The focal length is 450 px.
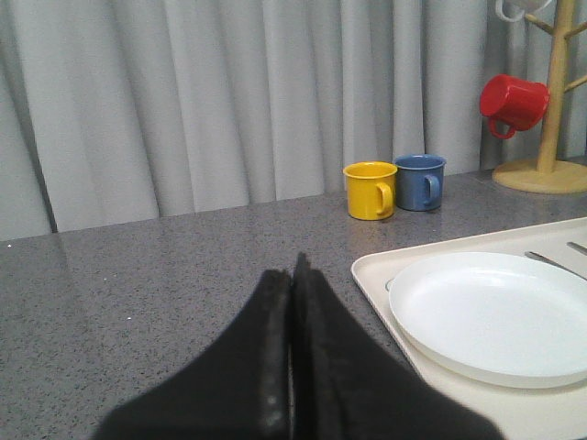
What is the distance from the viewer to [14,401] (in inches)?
14.47

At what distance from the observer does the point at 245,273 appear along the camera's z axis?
0.54 meters

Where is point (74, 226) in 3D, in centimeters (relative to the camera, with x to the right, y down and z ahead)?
(-34.3, 4.3, 70.8)

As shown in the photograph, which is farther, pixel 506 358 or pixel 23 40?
pixel 23 40

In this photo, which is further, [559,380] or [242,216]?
[242,216]

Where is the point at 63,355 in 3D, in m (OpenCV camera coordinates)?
(-0.213, 0.144, 0.420)

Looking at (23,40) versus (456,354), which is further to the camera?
(23,40)

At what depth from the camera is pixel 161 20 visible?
2.152 ft

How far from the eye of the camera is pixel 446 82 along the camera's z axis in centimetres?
76.3

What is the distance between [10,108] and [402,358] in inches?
24.55

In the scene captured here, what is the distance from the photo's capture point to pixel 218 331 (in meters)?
0.43

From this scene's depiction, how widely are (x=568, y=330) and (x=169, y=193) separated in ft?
1.89

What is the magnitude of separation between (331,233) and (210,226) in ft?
0.62

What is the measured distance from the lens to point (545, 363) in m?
0.35

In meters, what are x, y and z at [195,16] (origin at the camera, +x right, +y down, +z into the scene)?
(-0.142, -0.265, 0.652)

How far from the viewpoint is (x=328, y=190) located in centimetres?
80.1

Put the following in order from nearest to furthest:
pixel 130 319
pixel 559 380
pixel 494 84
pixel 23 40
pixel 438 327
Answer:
pixel 559 380 → pixel 438 327 → pixel 130 319 → pixel 23 40 → pixel 494 84

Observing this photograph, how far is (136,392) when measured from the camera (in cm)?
36.6

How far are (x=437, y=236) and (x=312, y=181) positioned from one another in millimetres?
256

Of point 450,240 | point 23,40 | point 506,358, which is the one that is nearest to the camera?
point 506,358

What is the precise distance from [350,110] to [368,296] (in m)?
0.38

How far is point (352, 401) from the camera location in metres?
0.06

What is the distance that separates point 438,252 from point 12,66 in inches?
25.06
